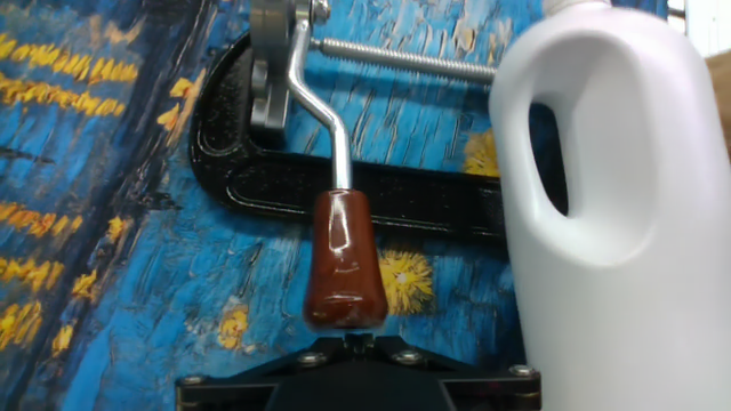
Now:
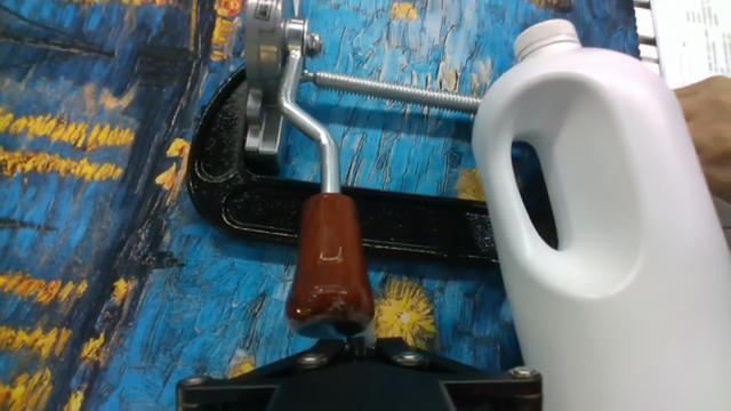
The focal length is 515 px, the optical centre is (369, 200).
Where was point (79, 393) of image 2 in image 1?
[68, 327]
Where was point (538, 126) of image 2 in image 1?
[558, 87]
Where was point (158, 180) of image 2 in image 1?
[159, 120]
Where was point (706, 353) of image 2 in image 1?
[713, 330]
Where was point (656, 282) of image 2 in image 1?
[667, 254]
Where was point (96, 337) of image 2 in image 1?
[88, 273]
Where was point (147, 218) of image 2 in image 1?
[147, 158]
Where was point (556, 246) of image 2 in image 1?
[567, 212]
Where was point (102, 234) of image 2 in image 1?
[100, 170]
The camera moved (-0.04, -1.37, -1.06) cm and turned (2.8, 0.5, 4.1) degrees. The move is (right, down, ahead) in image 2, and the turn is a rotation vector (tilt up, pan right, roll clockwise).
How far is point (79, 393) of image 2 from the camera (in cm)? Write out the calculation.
Same point in image 1: (68, 327)
Lens distortion: small
Corrected for the turn = (68, 327) rotated by (-2.8, -0.5, -4.1) degrees = (68, 377)
Parallax in y = 377 - 393 = -16 px
Pixels from centre = 377 - 200 = 177 px
Depth = (focal length * move down - pixels from centre * move ahead) / parallax = (515 * (-1.37) - 177 * (-1.06)) / (-16) = (-705.55 - (-187.62)) / (-16) = -517.93 / (-16) = 32.4 cm
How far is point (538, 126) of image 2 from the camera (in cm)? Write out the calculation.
Same point in image 1: (558, 87)
Lens distortion: small
Corrected for the turn = (558, 87) rotated by (-2.8, -0.5, -4.1) degrees = (544, 101)
Parallax in y = 101 - 126 = -25 px
Pixels from centre = 101 - 200 = -99 px
Depth = (focal length * move down - pixels from centre * move ahead) / parallax = (515 * (-1.37) - (-99) * (-1.06)) / (-25) = (-705.55 - 104.94) / (-25) = -810.49 / (-25) = 32.4 cm
